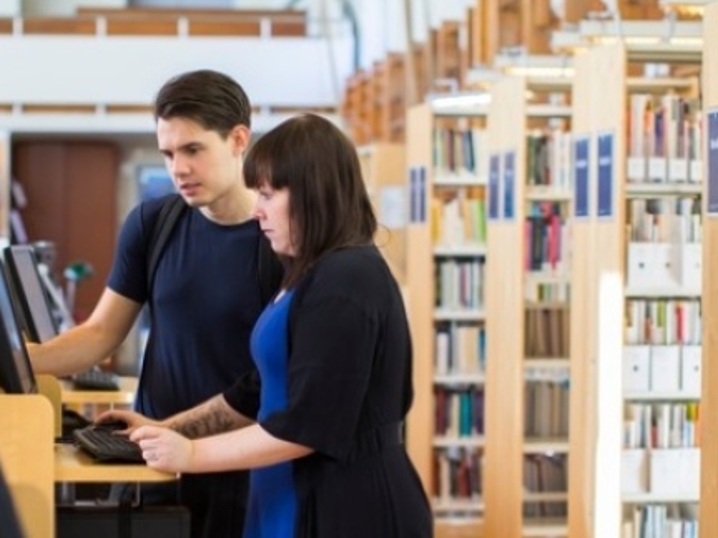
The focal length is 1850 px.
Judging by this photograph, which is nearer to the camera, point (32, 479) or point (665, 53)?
point (32, 479)

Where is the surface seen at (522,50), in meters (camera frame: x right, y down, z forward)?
(0.74, -0.98, 8.38)

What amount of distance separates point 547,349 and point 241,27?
9.93 m

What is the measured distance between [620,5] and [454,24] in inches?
141

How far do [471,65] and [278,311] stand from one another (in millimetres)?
7609

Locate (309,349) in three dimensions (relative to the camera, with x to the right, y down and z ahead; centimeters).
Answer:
(-8, 14, 320)

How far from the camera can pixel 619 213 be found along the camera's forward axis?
6.44 metres

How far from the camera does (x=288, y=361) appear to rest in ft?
10.8

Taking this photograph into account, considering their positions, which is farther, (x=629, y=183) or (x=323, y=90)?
(x=323, y=90)

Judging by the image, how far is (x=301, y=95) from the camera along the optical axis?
17.9 metres

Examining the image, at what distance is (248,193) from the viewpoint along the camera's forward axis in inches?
159

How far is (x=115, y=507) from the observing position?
390 cm

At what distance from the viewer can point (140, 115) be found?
1744 cm

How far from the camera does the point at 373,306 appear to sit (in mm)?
3250

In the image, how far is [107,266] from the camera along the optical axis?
19.9 meters

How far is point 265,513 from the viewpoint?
3.44m

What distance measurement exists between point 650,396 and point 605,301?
0.44m

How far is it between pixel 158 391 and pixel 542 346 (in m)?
4.67

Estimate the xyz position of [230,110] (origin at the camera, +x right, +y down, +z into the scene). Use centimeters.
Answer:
(-27, -33, 388)

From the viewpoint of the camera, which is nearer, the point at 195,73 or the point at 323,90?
the point at 195,73

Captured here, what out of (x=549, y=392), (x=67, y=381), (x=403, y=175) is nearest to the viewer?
(x=67, y=381)

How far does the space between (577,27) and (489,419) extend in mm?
1856

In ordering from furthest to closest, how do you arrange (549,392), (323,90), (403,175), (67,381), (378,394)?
(323,90) > (403,175) > (549,392) > (67,381) > (378,394)
